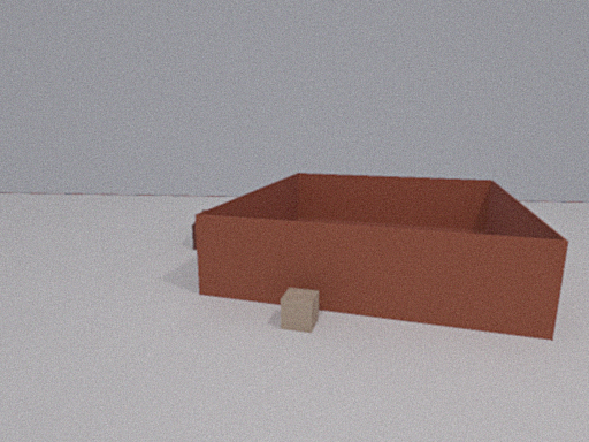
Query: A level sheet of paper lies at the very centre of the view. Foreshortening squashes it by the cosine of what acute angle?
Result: 77°.
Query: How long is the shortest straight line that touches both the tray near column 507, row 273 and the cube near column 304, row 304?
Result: 1.6 centimeters.
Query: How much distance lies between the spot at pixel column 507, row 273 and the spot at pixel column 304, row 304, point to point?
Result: 14.8 centimeters.
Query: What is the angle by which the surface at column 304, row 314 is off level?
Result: 90°.
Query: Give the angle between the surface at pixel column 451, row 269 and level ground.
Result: 90°.
